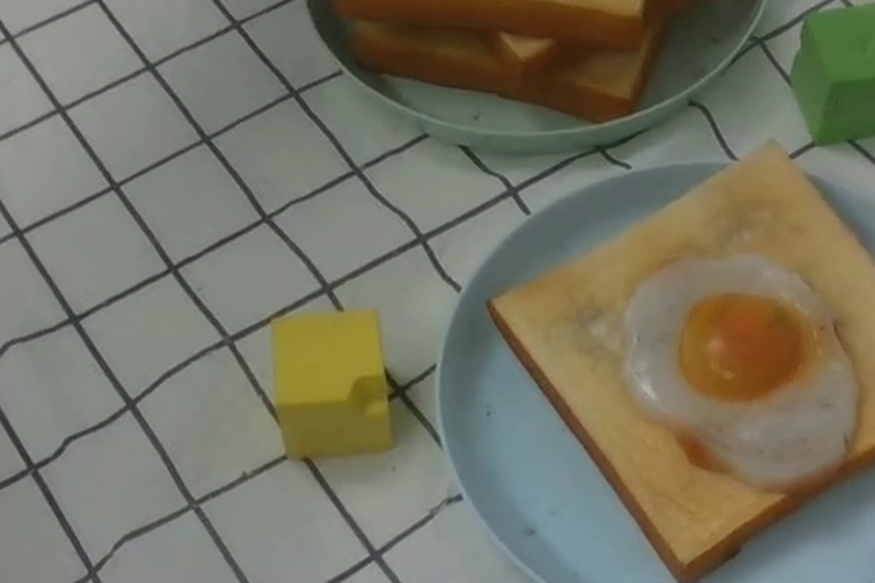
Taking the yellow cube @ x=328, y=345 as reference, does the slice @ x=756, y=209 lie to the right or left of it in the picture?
right
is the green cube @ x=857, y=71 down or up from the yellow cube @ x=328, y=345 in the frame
up
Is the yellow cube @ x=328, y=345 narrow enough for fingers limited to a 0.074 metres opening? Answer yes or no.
Yes
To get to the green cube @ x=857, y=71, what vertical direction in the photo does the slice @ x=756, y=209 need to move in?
up
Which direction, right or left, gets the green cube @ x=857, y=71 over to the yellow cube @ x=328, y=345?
left
